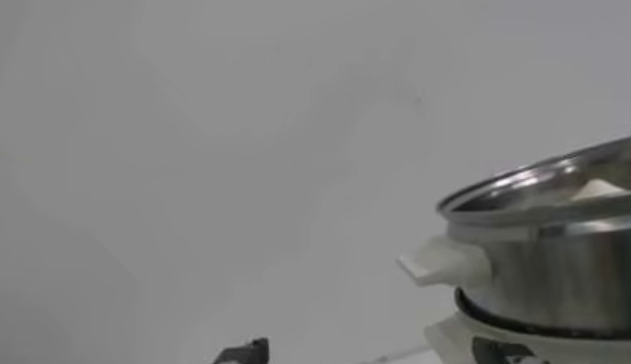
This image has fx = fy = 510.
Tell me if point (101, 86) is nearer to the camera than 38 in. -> Yes
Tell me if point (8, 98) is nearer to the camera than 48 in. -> Yes
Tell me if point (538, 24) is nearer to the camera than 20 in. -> No
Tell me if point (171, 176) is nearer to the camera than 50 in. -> Yes
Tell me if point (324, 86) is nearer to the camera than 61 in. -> Yes
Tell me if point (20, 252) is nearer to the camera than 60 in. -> Yes
